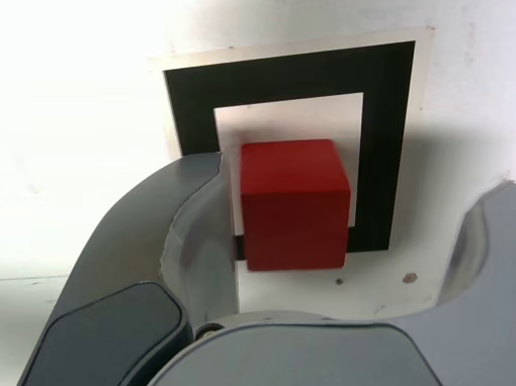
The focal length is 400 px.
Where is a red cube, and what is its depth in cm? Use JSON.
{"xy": [295, 192], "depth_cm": 14.2}
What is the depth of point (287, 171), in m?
0.154
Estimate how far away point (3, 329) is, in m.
0.260
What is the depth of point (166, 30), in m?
0.150
